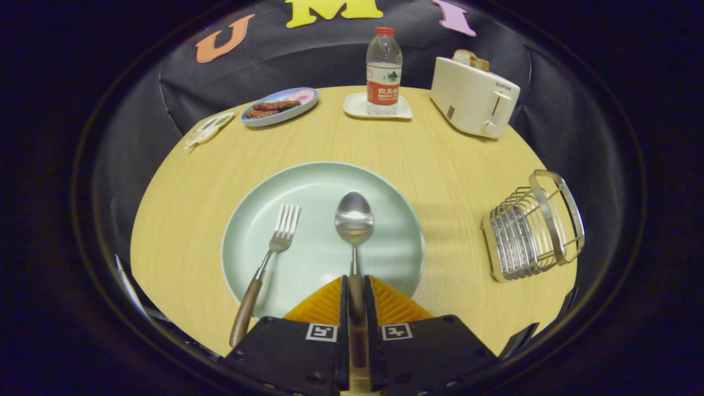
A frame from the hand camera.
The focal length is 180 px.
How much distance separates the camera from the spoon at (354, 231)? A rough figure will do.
17 centimetres
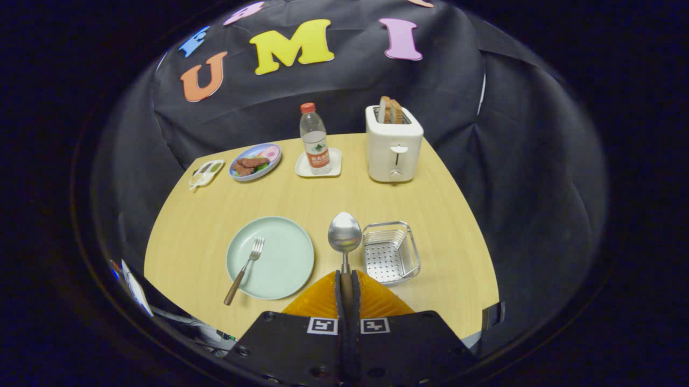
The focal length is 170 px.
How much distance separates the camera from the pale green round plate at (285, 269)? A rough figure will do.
29 centimetres
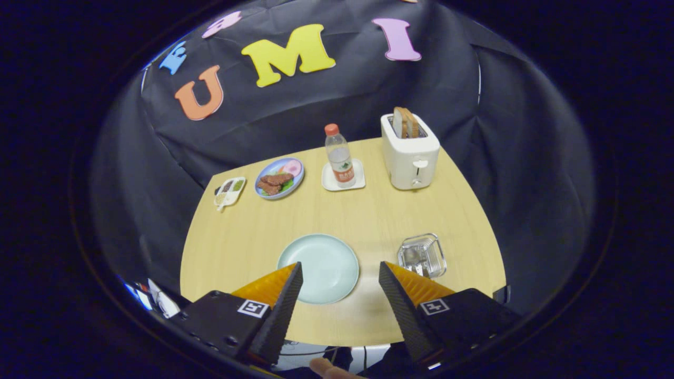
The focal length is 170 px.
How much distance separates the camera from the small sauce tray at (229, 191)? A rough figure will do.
61 centimetres
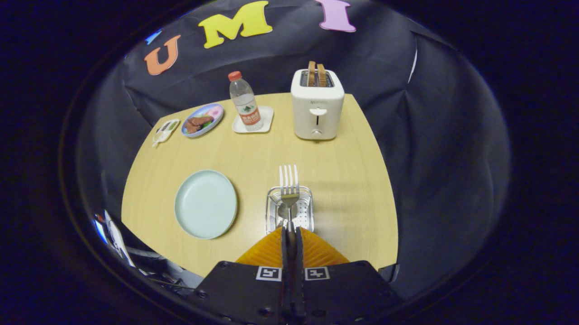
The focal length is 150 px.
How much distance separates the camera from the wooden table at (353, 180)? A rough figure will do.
34 centimetres
